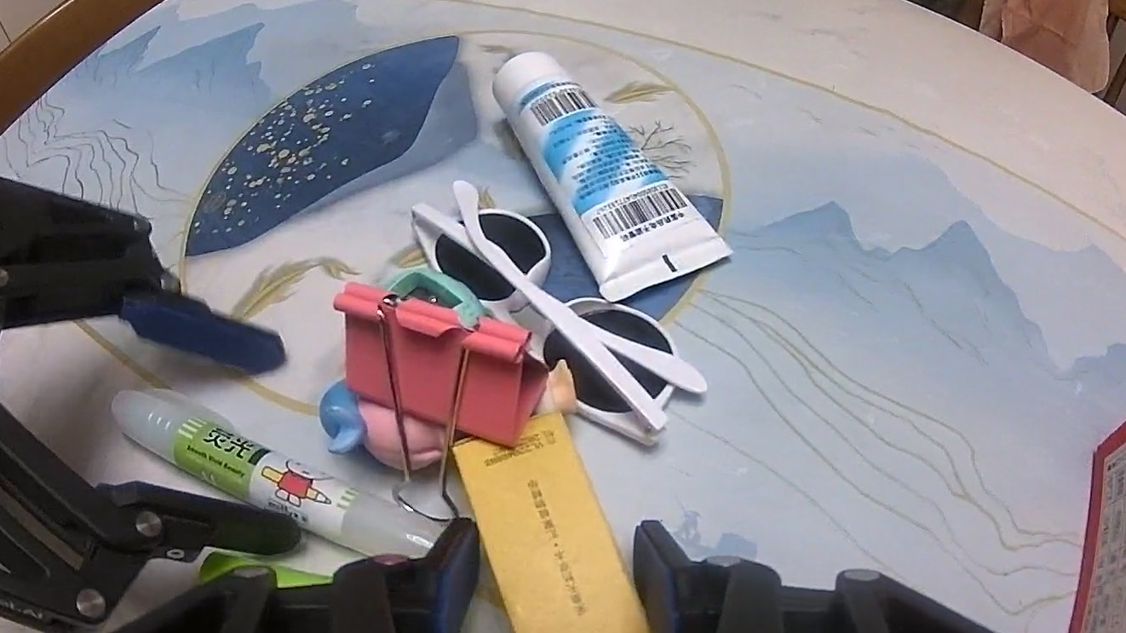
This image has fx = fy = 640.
> The white tube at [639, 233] is fixed in place. Closer to the camera or farther from it: which way does the pink binder clip have to go to reach it?
A: closer
B: farther
B
> The cloth at [1036, 5] stays where it is. Does the white tube need to be moved left or right to reach it?
A: left
B: right
B
> With respect to the yellow box at [572, 606], is the cloth at [1036, 5] on the right or the left as seen in the photo?
A: left
B: right
B
> For the cloth at [1036, 5], the stationary target, which direction must the pink binder clip be moved horizontally in the image?
A: right
B: left
A
> Is the yellow box at [572, 606] a place that the white tube reaches by moving closer to the camera or farther from the camera?
A: closer
B: farther
A
